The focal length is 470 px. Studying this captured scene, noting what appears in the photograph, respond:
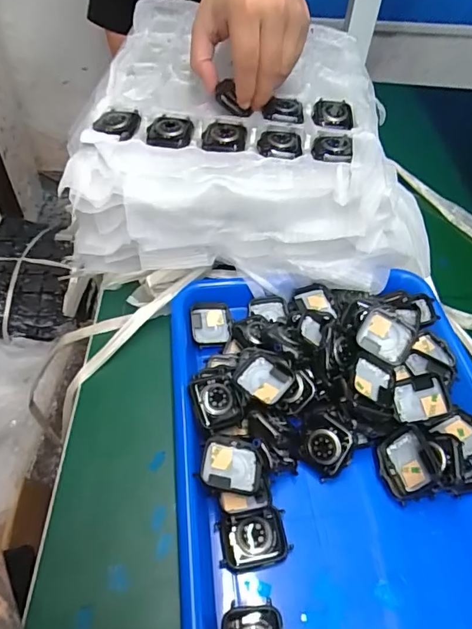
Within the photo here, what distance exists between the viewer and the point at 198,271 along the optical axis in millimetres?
443

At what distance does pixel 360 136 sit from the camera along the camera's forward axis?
40.4 centimetres

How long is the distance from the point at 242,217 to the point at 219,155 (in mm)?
56

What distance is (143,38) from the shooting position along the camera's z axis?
500mm

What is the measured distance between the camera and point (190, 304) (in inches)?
17.05

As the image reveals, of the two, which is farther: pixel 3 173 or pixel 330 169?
pixel 3 173

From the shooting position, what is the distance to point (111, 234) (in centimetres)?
41.7

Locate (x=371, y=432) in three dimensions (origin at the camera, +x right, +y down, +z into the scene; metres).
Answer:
(0.102, 0.088, 0.353)

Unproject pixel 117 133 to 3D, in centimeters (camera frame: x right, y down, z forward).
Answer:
(-10.2, -15.7, 39.6)

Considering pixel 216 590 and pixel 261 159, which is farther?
pixel 261 159

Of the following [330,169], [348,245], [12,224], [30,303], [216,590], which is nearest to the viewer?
[216,590]

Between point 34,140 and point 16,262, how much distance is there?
56.0cm

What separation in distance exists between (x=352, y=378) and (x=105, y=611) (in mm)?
225

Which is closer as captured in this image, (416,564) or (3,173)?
(416,564)

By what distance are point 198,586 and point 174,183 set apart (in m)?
0.289

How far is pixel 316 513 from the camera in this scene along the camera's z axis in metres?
0.345

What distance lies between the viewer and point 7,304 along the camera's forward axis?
108.2 cm

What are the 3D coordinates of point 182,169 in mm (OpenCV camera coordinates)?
(-45, -120, 380)

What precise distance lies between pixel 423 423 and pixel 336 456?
0.233 ft

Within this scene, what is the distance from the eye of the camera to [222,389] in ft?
1.193

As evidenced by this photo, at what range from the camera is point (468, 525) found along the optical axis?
339 mm

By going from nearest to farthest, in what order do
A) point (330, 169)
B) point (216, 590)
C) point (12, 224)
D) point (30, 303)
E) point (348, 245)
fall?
point (216, 590), point (330, 169), point (348, 245), point (30, 303), point (12, 224)

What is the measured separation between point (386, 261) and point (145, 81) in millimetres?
294
